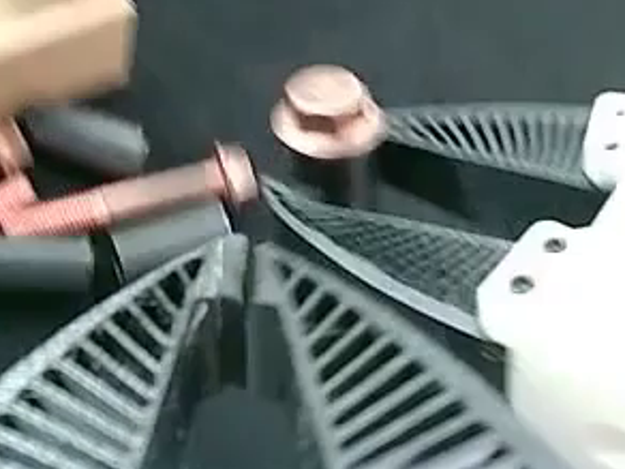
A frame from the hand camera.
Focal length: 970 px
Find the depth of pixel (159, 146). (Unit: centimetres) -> 31.9cm
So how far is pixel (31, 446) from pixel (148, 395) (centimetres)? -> 1.3cm
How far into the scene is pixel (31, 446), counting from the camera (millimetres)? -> 97mm
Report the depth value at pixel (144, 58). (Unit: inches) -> 13.1in
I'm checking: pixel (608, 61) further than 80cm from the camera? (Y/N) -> N
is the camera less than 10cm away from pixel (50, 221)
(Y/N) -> N
